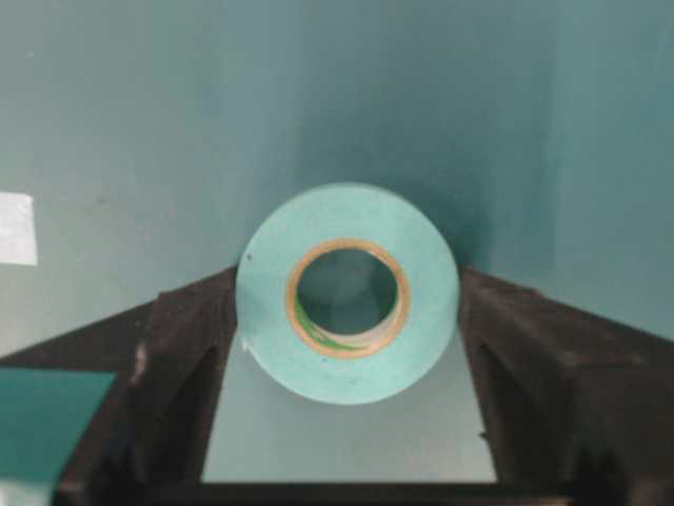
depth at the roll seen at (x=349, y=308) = 0.18 m
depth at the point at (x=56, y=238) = 0.17 m
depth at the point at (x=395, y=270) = 0.16 m
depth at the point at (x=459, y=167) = 0.17 m
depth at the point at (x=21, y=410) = 0.08 m
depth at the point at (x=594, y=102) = 0.16 m
